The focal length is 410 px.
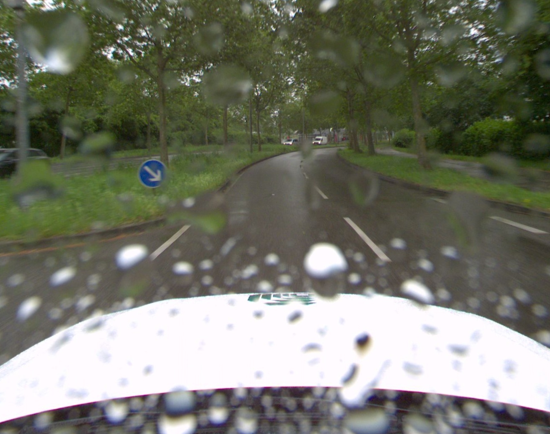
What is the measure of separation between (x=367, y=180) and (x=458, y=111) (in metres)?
26.1

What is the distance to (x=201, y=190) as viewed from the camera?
10.9 m

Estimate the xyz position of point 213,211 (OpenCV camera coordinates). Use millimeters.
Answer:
(-1341, -153, 9091)

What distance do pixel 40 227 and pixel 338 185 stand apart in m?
9.72

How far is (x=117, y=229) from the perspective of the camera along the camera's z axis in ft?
23.4

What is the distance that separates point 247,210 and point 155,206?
1951 millimetres

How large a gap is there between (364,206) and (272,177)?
782 centimetres

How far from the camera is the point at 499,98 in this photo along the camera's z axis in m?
23.5

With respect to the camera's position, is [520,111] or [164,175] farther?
[520,111]

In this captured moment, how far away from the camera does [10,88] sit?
892cm

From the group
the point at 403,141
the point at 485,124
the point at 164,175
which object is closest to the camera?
the point at 164,175

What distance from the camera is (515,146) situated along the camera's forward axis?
26001 mm

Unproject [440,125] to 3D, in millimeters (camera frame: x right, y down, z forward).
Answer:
(15538, -8444, 37498)

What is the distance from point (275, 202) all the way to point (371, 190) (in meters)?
3.82

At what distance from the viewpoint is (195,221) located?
900 cm

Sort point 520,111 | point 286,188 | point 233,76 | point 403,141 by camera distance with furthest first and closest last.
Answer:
point 403,141, point 520,111, point 233,76, point 286,188

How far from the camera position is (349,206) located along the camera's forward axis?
9511mm

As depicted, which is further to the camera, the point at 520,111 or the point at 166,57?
the point at 520,111

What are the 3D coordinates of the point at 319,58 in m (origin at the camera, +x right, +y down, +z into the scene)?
(3.04, -10.64, 26.51)

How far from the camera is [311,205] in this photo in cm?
980

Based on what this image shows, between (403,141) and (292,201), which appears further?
(403,141)

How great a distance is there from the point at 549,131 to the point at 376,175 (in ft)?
43.2

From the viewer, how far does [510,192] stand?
10.0 m
